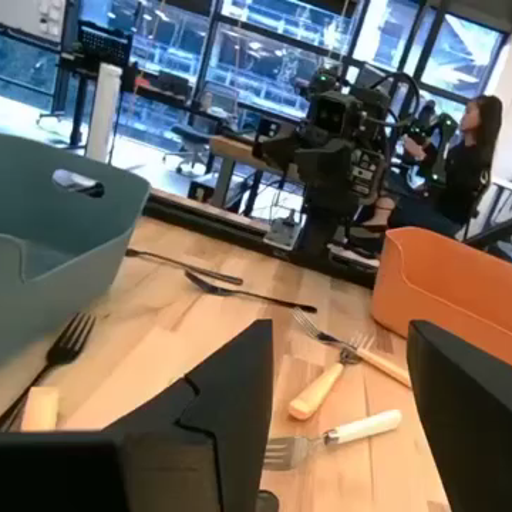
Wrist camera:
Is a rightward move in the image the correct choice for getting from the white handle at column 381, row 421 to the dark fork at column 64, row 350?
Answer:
no
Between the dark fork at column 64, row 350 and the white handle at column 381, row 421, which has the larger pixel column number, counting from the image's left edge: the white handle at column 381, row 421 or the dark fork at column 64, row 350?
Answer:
the white handle
